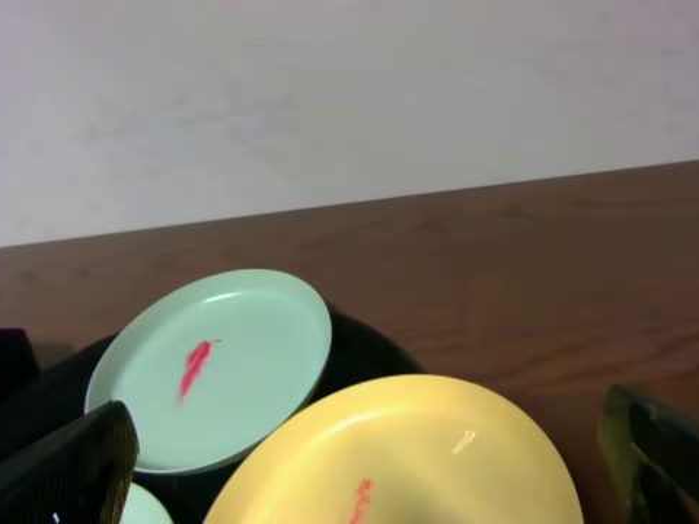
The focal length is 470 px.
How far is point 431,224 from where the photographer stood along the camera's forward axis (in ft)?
1.775

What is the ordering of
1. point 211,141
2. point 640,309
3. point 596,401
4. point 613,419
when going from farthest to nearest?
1. point 211,141
2. point 640,309
3. point 596,401
4. point 613,419

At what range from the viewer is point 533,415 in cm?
29.8

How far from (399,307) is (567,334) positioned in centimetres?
13.6

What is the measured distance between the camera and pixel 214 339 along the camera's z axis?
1.254 feet

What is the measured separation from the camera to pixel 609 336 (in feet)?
1.130

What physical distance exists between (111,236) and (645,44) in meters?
0.704

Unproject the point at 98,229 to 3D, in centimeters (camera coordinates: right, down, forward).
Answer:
(-34.4, -4.5, 64.8)

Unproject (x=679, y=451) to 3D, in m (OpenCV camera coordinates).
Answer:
(0.051, 0.029, 0.072)

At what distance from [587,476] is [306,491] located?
0.155 m

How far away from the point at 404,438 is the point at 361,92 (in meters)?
0.399

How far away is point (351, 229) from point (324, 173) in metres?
0.083

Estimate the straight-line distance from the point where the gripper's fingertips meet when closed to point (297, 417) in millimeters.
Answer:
205

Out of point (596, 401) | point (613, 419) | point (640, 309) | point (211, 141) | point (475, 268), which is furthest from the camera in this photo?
point (211, 141)

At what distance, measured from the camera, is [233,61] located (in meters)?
0.518

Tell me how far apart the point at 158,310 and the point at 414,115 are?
0.355m

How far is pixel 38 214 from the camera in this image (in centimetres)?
64.5

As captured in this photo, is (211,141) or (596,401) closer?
(596,401)

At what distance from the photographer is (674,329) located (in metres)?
0.338

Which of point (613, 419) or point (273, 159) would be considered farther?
point (273, 159)

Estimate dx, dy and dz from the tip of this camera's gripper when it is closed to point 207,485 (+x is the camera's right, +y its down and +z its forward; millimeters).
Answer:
(-86, 101, 191)

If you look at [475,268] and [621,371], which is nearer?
[621,371]

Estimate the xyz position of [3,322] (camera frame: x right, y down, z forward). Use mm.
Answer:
(-375, 65, 512)

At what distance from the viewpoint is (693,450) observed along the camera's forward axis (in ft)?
0.225

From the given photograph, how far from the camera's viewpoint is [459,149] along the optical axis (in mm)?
576

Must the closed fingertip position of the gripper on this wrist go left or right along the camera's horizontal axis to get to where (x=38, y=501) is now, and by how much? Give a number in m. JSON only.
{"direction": "left", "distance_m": 0.046}

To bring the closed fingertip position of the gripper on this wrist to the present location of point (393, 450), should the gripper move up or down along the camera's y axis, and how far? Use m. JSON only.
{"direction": "down", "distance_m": 0.072}
